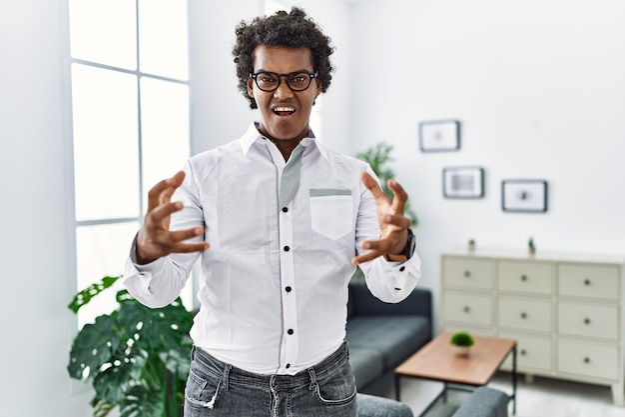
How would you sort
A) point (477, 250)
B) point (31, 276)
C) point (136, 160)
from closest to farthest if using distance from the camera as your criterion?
point (31, 276)
point (136, 160)
point (477, 250)

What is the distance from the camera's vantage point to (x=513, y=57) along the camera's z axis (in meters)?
4.29

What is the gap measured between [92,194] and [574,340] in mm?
3171

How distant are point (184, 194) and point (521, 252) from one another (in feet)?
11.5

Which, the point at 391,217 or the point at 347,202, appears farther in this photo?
the point at 347,202

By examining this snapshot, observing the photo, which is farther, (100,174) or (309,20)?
(100,174)

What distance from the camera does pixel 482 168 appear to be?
444 cm

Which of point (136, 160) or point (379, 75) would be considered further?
point (379, 75)

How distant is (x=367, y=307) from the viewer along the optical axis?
176 inches

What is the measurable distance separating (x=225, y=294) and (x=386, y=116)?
12.7 feet

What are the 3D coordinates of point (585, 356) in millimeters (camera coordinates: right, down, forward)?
(1826, 988, 3748)

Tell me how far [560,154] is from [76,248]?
3.38 meters

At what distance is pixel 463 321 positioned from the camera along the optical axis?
13.6ft

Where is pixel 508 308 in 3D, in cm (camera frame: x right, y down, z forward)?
(140, 71, 399)

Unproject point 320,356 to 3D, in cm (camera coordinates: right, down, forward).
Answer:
(2, 33, 123)

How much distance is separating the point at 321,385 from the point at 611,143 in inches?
141

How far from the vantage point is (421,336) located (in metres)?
4.18

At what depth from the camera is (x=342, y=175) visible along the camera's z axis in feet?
4.36

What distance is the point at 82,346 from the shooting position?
237 centimetres

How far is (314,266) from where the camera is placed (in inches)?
48.1

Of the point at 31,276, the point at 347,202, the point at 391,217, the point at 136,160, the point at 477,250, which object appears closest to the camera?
the point at 391,217

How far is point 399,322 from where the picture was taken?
13.8 feet

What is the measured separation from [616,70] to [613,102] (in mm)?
222
